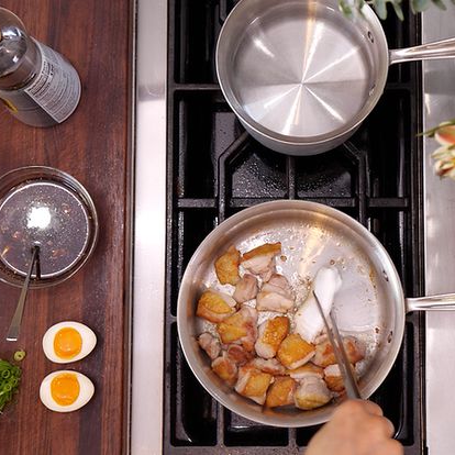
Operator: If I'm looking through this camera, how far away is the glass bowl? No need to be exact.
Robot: ~88 centimetres.
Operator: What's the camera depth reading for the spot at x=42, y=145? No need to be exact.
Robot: ~89 centimetres.
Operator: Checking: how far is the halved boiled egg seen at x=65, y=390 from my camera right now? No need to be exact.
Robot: ~85 centimetres.
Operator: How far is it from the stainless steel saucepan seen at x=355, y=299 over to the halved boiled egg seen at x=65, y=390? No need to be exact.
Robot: ~30 centimetres.
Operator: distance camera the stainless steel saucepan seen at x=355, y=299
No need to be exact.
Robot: ~91 centimetres.
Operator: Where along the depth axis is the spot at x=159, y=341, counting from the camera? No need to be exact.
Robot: ~89 centimetres.
